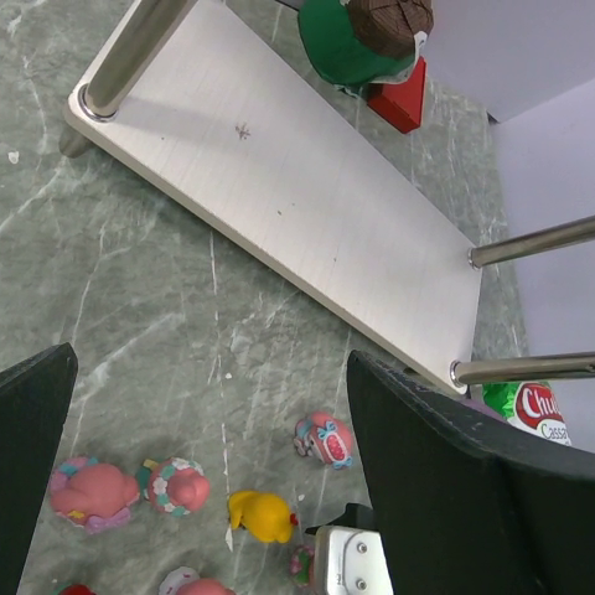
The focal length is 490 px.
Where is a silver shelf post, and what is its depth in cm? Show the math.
Location: (156, 19)
Endpoints: (117, 38), (150, 62)
Size in the image = √((150 − 117)² + (62 − 38)²) = 41 px
Real size ≈ 2.3 cm
Distance from the camera = focal length × real size / size in the image = 490 × 2.3 / 41 = 27.5 cm
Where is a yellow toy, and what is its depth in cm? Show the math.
Location: (260, 513)
Endpoints: (229, 516), (294, 516)
Size in the image = 294 − 229 = 65 px
Real size ≈ 5.6 cm
Distance from the camera = focal length × real size / size in the image = 490 × 5.6 / 65 = 42.2 cm
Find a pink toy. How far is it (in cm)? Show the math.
Location: (324, 439)
Endpoints: (296, 427), (351, 448)
Size in the image = √((351 − 296)² + (448 − 427)²) = 59 px
Real size ≈ 5.8 cm
Distance from the camera = focal length × real size / size in the image = 490 × 5.8 / 59 = 48.2 cm
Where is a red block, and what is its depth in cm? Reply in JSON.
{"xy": [396, 102], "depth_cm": 64.4}
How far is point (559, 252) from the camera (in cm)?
78.8
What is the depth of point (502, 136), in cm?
87.3
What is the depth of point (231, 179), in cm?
41.1
